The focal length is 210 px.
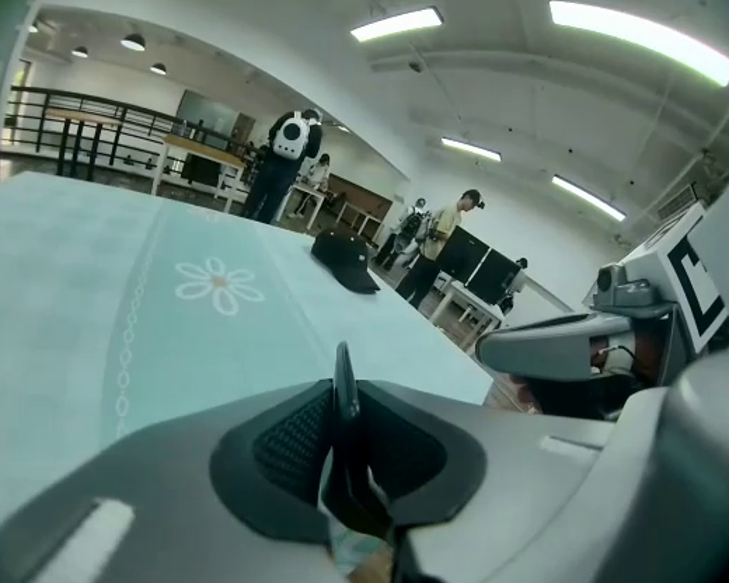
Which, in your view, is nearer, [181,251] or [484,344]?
[484,344]

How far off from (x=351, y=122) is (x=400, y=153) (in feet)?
5.325

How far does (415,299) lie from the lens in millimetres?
2792

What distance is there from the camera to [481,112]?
106.54 inches

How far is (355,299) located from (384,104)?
4844 millimetres

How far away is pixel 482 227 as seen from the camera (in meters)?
4.366

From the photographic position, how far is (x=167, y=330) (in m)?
0.188

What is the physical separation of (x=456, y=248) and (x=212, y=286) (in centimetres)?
212.9

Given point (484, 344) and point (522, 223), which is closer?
point (484, 344)

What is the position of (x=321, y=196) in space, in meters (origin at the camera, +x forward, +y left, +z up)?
(3.729, 0.796, 1.811)

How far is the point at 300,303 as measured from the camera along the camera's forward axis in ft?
1.298

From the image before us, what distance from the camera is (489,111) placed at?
2554 millimetres

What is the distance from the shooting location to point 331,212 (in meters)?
6.298

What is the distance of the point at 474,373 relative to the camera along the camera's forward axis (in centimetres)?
53.3

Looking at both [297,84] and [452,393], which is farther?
[297,84]

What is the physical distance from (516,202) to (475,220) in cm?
98.2

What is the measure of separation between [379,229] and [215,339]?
225.46 inches

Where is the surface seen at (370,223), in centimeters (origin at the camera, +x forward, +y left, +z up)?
(578.0, -19.7, 192.1)

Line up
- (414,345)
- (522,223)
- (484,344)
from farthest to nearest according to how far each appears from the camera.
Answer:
(522,223)
(414,345)
(484,344)

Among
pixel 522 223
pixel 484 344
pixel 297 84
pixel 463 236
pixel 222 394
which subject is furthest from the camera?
pixel 522 223

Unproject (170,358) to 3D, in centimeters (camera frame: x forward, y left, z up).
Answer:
(16.8, 20.4, -7.6)

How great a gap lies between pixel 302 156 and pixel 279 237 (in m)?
1.959

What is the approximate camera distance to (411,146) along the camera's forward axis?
4562 millimetres
